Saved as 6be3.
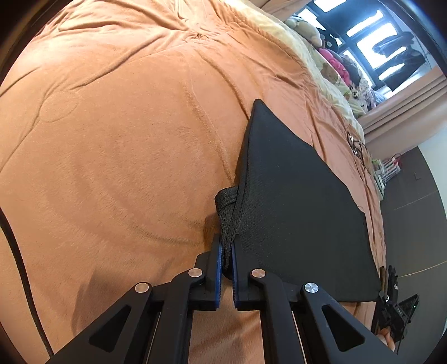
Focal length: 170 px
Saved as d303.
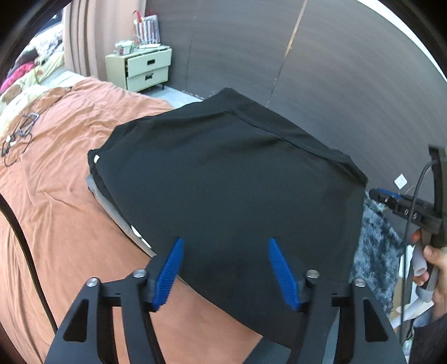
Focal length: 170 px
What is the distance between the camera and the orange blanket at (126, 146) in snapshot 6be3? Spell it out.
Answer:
fourteen centimetres
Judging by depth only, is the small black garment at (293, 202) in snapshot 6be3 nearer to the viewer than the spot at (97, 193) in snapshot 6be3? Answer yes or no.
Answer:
no
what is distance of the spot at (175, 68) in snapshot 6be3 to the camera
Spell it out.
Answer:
twenty-one centimetres
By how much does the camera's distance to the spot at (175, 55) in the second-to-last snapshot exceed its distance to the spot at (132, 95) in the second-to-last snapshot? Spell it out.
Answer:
seven centimetres
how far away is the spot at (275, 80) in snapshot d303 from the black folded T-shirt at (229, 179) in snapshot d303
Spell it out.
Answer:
ninety-six centimetres
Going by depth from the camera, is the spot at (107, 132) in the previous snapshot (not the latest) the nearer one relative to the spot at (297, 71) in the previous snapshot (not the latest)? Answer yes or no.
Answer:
yes
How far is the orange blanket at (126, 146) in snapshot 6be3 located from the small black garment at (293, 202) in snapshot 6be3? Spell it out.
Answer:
twenty-one centimetres
